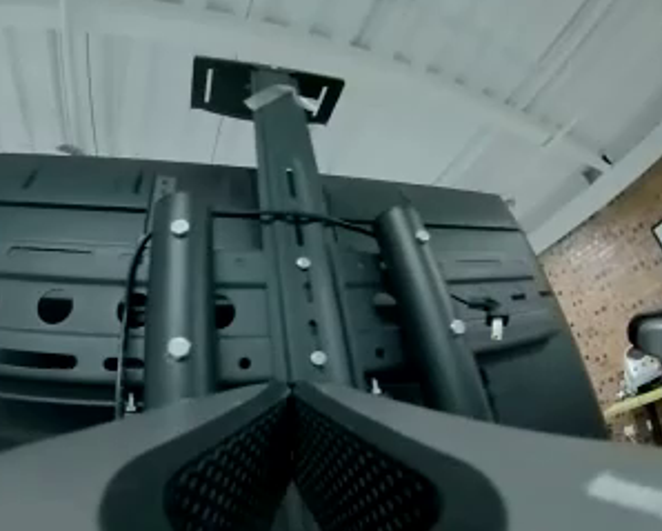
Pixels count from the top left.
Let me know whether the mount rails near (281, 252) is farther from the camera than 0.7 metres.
no

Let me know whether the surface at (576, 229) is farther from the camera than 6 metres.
no

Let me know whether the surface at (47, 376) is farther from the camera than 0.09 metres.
yes

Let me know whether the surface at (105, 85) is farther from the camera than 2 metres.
no

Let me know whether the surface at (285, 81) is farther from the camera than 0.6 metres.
no

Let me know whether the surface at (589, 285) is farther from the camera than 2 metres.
yes

